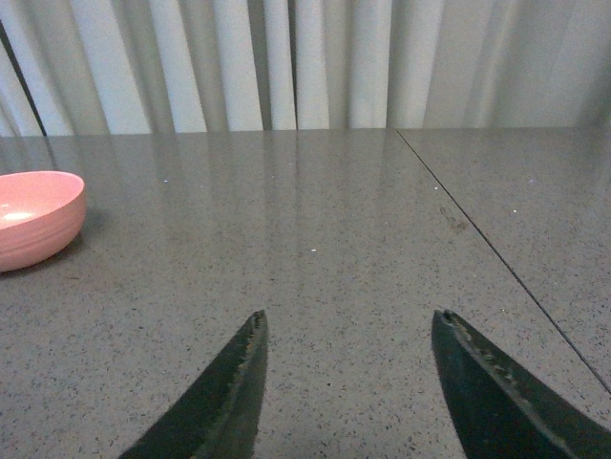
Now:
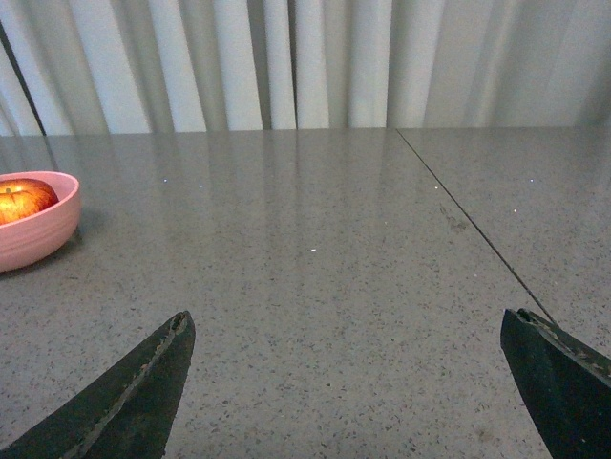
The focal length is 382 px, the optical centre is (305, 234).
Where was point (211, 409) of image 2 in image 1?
hidden
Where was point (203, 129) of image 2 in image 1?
[204, 130]
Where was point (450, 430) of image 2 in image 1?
[449, 429]
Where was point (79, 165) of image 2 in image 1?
[80, 166]
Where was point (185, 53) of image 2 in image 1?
[186, 53]
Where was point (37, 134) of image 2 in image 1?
[38, 134]
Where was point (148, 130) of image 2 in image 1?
[148, 131]
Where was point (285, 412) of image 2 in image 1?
[286, 411]
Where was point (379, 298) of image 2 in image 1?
[379, 298]
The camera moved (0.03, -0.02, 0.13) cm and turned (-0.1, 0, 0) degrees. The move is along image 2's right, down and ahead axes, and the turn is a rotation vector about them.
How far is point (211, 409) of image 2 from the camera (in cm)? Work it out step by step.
Match in image 1: hidden, so can't triangulate
Depth ≈ 21.6 cm
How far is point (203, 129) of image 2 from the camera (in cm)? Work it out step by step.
Match in image 1: (204, 130)
Lens distortion: small
With the camera's turn undone = (204, 130) rotated by (0.1, 0, 0) degrees = (204, 129)
Disparity in x = 204 - 203 = 1 px, too small to triangulate
Depth ≈ 71.7 cm
